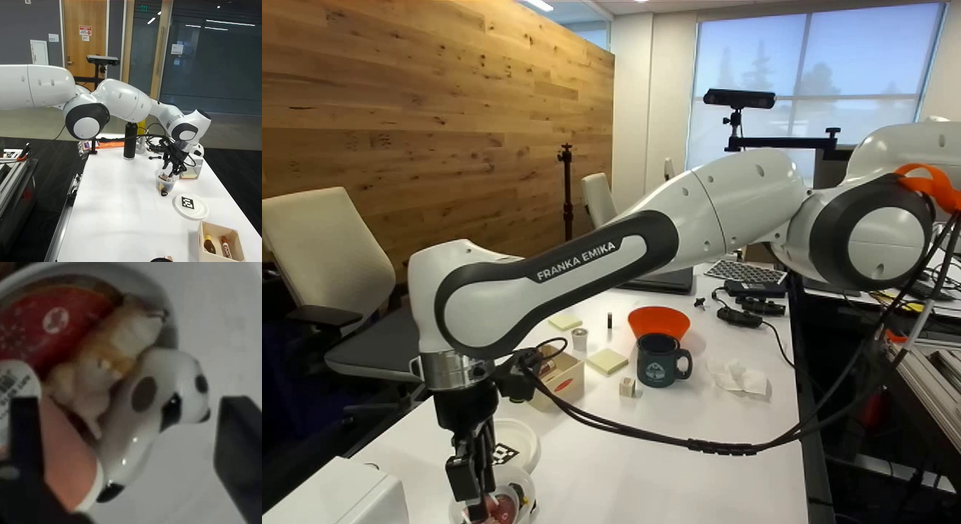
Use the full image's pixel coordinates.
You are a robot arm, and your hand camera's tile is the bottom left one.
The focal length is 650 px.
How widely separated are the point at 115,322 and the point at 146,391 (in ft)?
0.072

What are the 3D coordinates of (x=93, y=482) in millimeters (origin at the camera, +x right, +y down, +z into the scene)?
(-11, 25, 183)

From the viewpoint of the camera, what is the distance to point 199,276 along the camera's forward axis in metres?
0.259

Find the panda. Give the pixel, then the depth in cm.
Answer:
(149, 414), 18.7 cm

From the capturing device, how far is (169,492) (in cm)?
28.1

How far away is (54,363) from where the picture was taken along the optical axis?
0.190 metres

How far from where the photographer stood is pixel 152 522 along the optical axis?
282 millimetres

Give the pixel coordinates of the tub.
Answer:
[233,313]

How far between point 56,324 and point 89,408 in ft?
0.085

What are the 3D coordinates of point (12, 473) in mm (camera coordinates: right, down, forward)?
(-23, 15, 124)

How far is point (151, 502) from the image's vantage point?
10.98 inches

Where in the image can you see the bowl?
(141, 282)

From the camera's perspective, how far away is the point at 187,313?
0.260 metres

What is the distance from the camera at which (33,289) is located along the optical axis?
0.180m

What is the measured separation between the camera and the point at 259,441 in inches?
5.93
